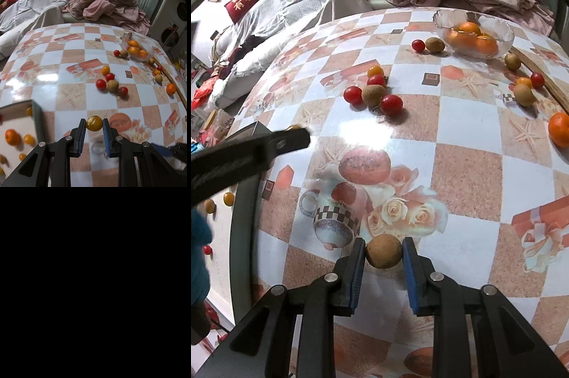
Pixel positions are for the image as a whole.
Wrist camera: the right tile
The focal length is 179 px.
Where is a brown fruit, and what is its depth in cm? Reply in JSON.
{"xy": [383, 252], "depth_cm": 10.7}
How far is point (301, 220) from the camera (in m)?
0.172
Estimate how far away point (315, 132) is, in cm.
19.6
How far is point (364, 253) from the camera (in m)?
0.112
